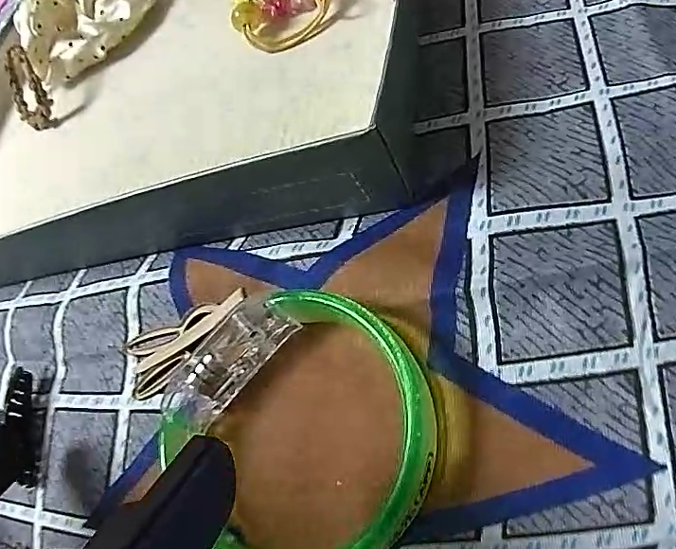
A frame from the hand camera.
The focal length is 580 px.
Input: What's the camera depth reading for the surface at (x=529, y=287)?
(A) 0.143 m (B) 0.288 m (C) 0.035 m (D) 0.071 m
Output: (A) 0.143 m
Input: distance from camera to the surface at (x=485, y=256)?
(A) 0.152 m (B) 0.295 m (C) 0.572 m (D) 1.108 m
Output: (A) 0.152 m
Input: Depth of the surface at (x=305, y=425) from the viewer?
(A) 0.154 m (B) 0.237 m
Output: (A) 0.154 m
